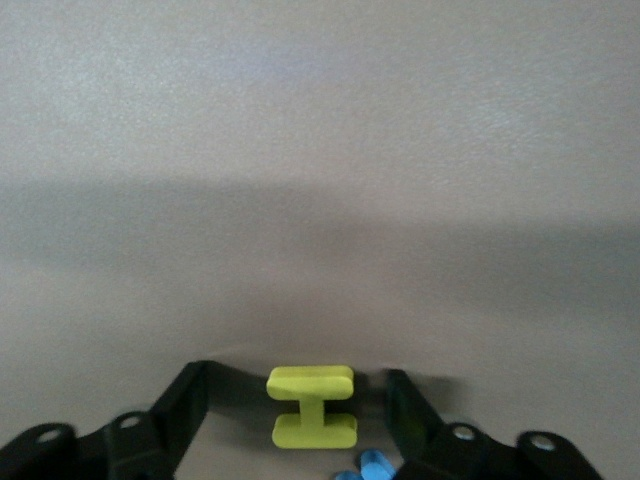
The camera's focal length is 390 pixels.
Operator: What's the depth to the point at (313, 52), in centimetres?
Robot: Roughly 12.2 cm.
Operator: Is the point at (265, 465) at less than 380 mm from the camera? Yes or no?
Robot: Yes.
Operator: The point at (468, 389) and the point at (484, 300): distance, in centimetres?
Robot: Roughly 3.4 cm.
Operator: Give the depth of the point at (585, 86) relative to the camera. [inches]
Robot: Roughly 4.6 in.
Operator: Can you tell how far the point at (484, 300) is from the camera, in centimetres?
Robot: Roughly 13.2 cm.
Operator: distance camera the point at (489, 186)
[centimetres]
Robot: Roughly 12.5 cm.
